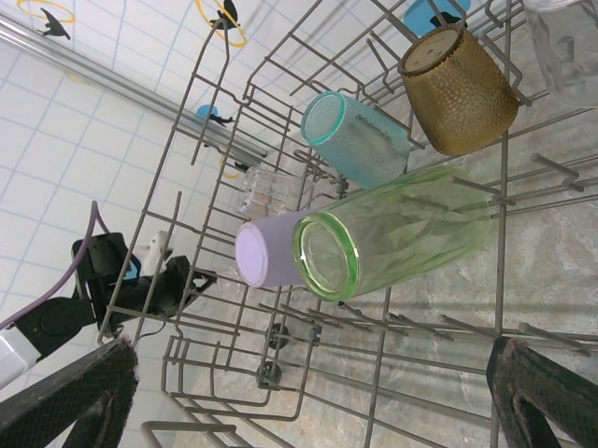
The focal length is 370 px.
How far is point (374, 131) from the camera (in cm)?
34.5
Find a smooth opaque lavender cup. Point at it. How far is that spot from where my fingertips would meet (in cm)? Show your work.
Where the fingertips would meet: at (310, 358), depth ≈ 9.5 cm
Smooth opaque lavender cup: at (264, 240), depth ≈ 31.7 cm
Ahead = object depth - fingertip depth = 31.7 - 9.5 = 22.2 cm
Right of the fingertips ≈ -3.5 cm
Down from the fingertips ≈ -2.1 cm
Distance = sqrt(ahead^2 + right^2 + down^2) = sqrt(22.2^2 + (-3.5)^2 + (-2.1)^2) = 22.6 cm
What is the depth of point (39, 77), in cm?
72.1
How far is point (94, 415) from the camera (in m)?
0.083
